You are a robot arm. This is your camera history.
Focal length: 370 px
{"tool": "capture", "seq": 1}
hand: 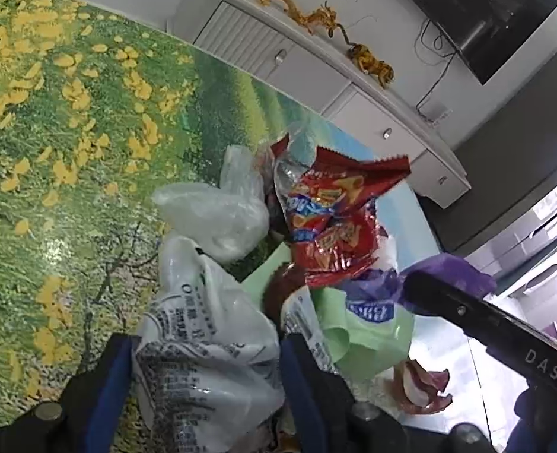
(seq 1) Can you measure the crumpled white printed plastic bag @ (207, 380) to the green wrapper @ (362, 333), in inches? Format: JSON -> {"estimate_in": 3.6}
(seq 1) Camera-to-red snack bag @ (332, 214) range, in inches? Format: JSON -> {"estimate_in": 7.2}
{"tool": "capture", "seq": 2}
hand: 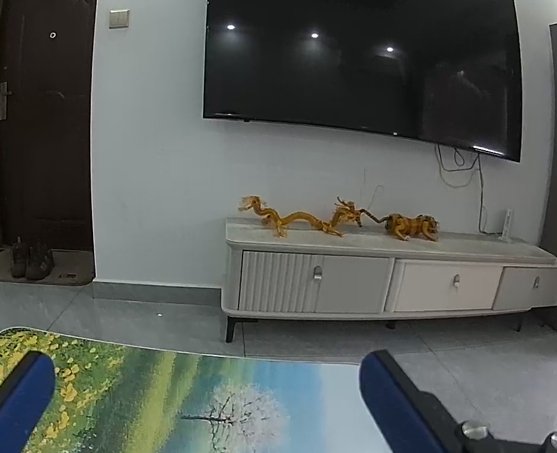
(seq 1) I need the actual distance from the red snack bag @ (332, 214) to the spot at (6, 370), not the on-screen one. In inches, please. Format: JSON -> {"estimate_in": 6.3}
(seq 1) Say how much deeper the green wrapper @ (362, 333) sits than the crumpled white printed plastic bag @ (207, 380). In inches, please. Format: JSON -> {"estimate_in": 2.6}
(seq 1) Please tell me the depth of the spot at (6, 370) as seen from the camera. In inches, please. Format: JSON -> {"estimate_in": 3.6}
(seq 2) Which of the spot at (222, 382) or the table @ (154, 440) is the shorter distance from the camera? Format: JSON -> {"estimate": "table @ (154, 440)"}
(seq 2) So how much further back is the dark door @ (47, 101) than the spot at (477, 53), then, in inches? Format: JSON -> {"estimate_in": 16.1}
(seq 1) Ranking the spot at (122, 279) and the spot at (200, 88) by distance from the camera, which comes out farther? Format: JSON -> {"estimate": "spot at (200, 88)"}
